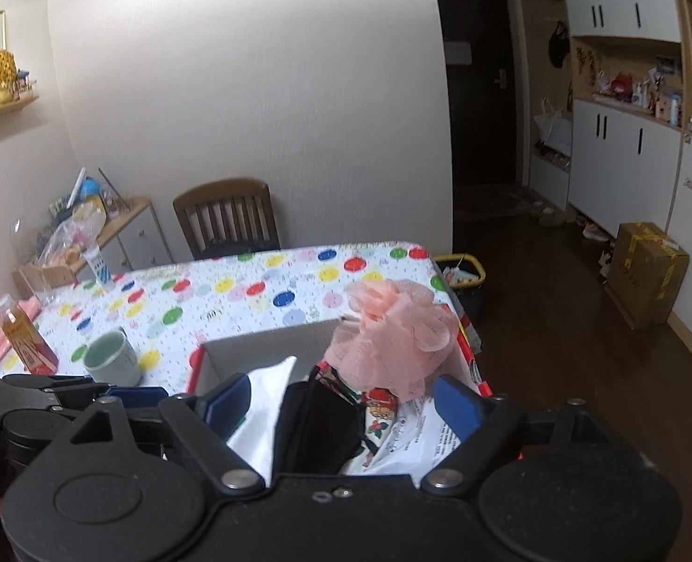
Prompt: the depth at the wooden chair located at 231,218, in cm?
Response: About 138 cm.

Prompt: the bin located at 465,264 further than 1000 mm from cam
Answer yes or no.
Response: Yes.

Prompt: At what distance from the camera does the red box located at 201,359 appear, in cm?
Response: Somewhere near 34 cm.

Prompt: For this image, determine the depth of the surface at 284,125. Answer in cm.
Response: It's about 120 cm away.

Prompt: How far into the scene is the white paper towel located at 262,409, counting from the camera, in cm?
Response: Roughly 28 cm from the viewpoint.

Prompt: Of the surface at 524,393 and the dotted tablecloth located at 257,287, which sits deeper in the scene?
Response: The farther one is the surface at 524,393.

